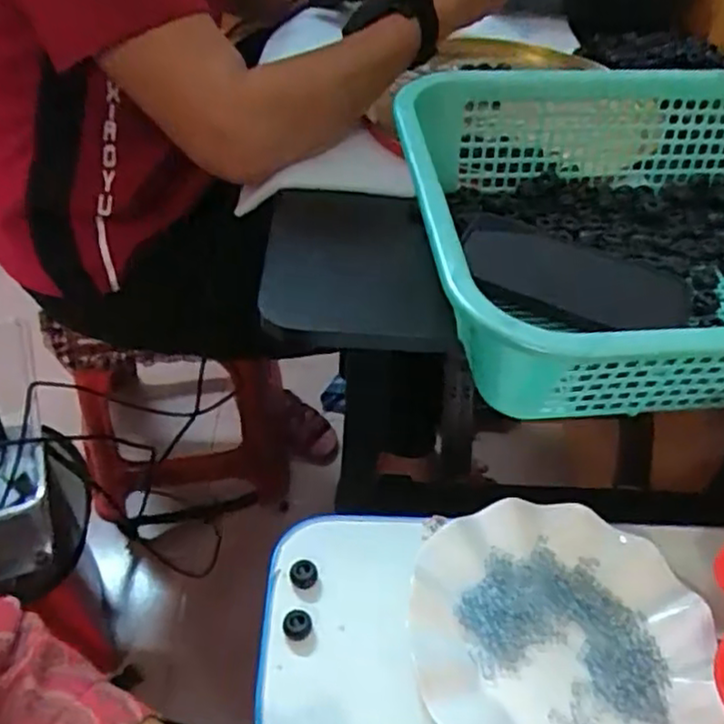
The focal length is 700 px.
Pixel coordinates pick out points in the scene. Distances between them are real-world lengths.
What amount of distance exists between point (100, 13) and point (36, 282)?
347mm

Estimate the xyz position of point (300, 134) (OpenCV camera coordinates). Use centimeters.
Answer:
(-5.3, -19.7, 60.3)

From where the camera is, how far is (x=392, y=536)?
48.6cm

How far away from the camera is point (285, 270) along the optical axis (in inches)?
20.04

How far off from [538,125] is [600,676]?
0.412 m

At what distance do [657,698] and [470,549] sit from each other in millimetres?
133

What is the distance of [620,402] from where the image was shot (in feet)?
1.362

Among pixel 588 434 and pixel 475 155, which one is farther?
pixel 588 434

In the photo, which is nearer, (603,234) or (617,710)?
(617,710)

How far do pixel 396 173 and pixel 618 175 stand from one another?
19.2cm

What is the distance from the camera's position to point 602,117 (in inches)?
22.81

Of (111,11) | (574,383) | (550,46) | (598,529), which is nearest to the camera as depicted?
(574,383)

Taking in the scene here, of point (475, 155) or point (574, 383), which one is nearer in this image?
point (574, 383)

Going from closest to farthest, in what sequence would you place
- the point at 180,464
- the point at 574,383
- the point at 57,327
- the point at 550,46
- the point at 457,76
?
the point at 574,383 → the point at 457,76 → the point at 550,46 → the point at 57,327 → the point at 180,464

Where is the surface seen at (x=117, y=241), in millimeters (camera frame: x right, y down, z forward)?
(-323, -160, 921)

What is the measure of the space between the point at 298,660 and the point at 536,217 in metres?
0.372

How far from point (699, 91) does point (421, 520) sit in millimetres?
407

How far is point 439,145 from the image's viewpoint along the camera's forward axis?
22.29 inches

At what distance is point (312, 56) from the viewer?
602 mm

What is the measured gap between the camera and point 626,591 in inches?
17.70

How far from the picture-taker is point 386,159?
0.628 metres

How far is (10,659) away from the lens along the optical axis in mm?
343

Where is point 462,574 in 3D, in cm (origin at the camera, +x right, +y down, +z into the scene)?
(6.4, 13.6, 44.4)
